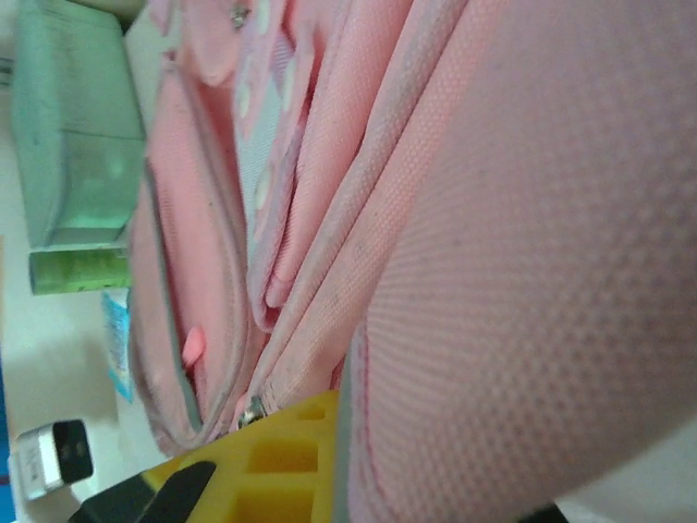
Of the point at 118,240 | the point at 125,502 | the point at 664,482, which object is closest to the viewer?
the point at 664,482

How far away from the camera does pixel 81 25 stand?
0.489 meters

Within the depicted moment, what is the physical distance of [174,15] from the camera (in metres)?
0.417

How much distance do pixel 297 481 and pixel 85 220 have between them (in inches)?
21.62

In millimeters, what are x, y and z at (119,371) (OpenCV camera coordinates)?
(-320, 154, 599)

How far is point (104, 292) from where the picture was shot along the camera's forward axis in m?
0.593

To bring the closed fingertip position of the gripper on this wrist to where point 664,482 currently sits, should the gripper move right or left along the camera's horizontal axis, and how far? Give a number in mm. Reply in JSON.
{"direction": "right", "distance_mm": 112}

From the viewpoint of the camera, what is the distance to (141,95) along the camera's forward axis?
0.494 meters

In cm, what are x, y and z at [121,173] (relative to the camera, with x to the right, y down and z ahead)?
(-24.9, -9.7, 46.9)

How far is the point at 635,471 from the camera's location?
0.157 m

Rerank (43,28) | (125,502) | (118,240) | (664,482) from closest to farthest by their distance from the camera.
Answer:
(664,482)
(125,502)
(43,28)
(118,240)

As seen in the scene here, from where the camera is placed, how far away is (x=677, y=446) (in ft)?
0.483

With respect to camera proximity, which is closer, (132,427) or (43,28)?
(43,28)

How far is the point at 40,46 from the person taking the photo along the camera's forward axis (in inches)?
18.22

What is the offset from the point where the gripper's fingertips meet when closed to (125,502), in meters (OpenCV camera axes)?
(-0.129, 0.106, 0.151)

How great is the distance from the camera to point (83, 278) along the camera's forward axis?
0.494m

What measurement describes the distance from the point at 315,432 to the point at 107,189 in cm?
48.8

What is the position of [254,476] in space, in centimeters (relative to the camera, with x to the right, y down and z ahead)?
(-1.3, 3.1, 6.0)

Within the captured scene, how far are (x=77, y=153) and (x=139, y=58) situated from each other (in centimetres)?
14.0

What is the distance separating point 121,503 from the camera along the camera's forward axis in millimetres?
244

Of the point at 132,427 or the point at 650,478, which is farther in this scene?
the point at 132,427

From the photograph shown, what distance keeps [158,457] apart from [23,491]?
11.44 inches

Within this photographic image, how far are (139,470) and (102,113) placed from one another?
0.476 metres

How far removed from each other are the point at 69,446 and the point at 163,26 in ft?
1.301

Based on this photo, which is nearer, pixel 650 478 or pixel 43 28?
pixel 650 478

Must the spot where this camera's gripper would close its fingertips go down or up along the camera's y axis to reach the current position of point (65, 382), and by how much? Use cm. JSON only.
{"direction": "down", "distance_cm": 15.5}

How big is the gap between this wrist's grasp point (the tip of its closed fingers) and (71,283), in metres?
0.506
